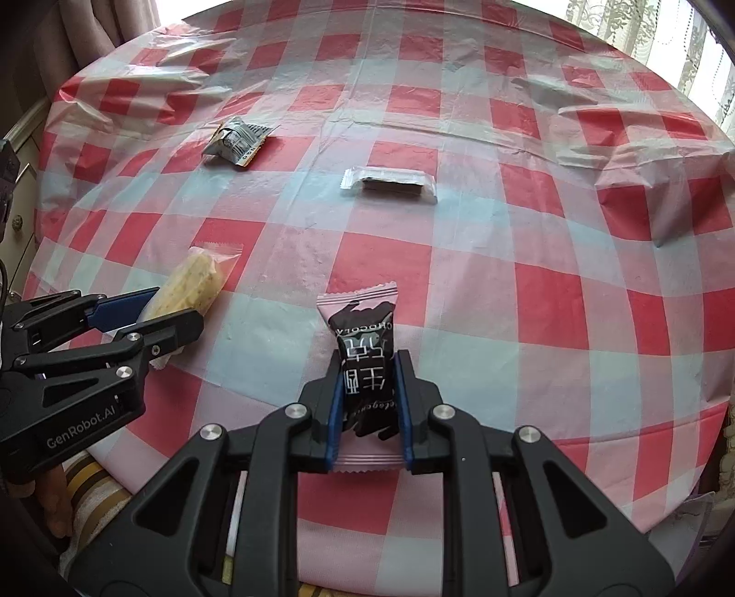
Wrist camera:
**Depth to pixel (x=303, y=128), please.**
24.4 centimeters.

**Pixel (x=251, y=400) and pixel (x=434, y=113): how much farther off is the second one?**
12.1 centimeters.

**What is the Euclidean distance between pixel (x=251, y=400) and pixel (x=500, y=399)?**
12.8 centimeters.

**What depth does the camera see pixel (x=608, y=340) at?**
14.0 centimeters.

**Tell me how far into the scene pixel (x=324, y=98) sits, measured from the camera.**
27.0 centimeters.

